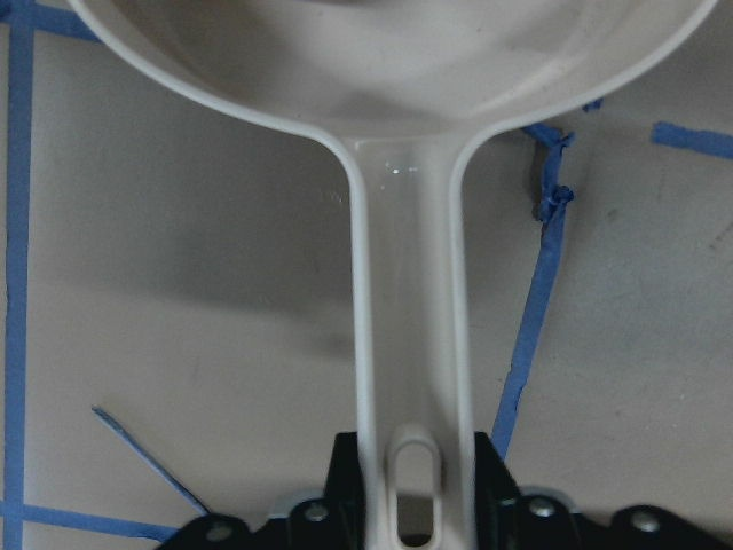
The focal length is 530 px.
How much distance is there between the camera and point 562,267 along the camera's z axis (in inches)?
9.53

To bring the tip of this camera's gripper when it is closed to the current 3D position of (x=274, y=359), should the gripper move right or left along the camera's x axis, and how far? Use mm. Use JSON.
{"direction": "left", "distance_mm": 57}

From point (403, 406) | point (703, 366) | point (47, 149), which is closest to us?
point (403, 406)

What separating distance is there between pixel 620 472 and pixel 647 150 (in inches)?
6.21

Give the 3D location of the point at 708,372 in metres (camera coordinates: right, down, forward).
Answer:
(0.163, 0.046, 0.255)

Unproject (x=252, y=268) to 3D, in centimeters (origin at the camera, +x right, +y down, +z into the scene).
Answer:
(-5.3, -0.4, 24.1)

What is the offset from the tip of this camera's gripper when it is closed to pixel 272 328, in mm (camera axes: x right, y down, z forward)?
(-58, -34, 87)

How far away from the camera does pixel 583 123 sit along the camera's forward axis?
22.8 centimetres

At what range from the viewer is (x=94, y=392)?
25.4 centimetres

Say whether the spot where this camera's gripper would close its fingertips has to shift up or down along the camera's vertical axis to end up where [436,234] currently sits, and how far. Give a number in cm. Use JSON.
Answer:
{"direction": "up", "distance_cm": 7.0}

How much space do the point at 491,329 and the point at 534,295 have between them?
0.082 feet

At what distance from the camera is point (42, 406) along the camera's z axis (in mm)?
255

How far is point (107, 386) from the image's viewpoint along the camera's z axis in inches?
9.96

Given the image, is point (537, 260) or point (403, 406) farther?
point (537, 260)

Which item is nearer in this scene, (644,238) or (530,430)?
(644,238)

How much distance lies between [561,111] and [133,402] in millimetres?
225

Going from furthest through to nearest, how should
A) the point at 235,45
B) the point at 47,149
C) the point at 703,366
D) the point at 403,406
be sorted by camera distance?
the point at 703,366 → the point at 47,149 → the point at 235,45 → the point at 403,406

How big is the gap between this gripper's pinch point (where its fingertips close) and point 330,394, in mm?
100

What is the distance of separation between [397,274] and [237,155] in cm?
11.2

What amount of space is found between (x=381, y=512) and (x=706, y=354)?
21.2cm

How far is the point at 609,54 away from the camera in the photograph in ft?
0.577

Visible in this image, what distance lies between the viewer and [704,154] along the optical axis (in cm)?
23.1

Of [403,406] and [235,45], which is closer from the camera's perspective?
[403,406]

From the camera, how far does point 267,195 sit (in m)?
0.233

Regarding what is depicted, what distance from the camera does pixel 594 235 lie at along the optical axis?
0.239m

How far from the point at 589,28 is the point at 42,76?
21.7 centimetres

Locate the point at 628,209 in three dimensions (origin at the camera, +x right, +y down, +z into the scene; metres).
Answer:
(0.115, -0.030, 0.236)
